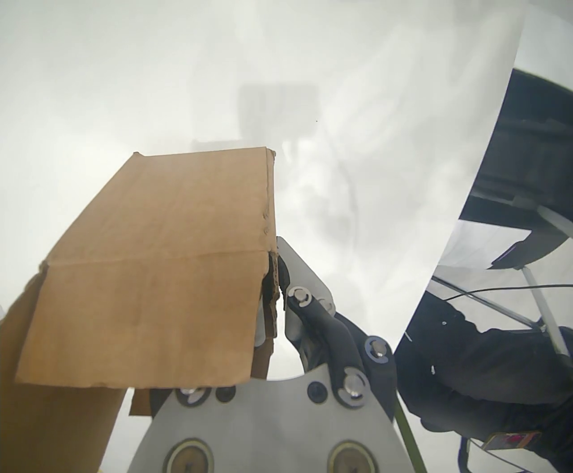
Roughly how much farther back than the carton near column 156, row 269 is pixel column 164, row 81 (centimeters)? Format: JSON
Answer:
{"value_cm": 10.7}
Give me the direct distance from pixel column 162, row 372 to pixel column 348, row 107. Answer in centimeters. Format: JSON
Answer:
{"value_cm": 22.0}
